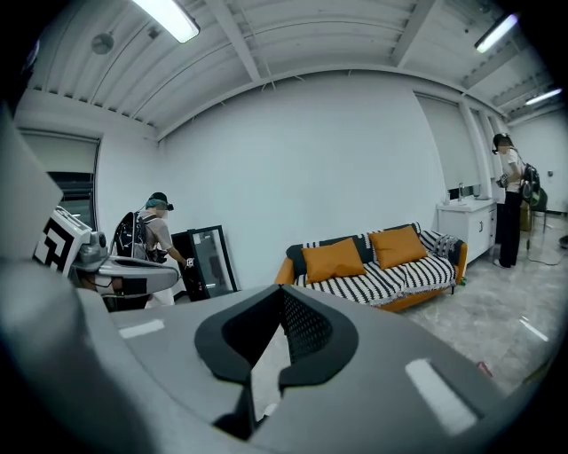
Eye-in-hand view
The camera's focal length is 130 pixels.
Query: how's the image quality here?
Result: it's a fisheye shot with dark corners and strong distortion, but the room is lit well enough to see clearly.
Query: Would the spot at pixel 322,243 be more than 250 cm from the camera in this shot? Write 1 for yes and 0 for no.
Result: 0
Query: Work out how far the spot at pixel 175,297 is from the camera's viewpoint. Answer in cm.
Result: About 169.9 cm.
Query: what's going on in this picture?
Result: a fisheye view of a white-walled room with a striped sofa with orange cushions, and two people wearing backpacks and headgear standing on either side.
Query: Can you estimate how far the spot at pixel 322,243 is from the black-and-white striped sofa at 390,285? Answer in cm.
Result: About 73.9 cm.
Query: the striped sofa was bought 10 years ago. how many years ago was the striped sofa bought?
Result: 10 years ago
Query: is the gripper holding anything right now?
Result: no, it doesn't look like the gripper is holding anything.
